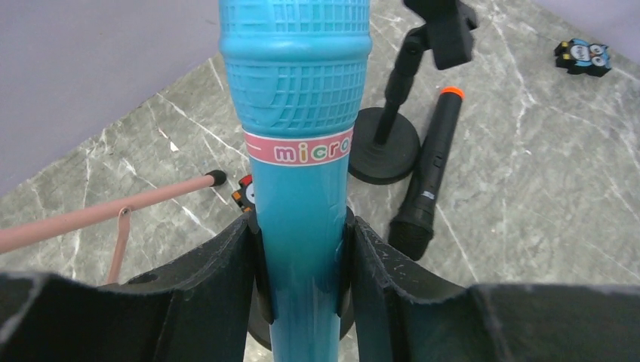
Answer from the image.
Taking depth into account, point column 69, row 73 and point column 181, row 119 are 130mm apart.
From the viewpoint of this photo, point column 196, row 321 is 72mm away.
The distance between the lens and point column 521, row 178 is 424mm.
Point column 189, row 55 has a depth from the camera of 463mm.
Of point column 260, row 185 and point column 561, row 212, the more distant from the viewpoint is point column 561, row 212.
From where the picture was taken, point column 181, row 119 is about 447mm away.
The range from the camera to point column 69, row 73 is 370mm.
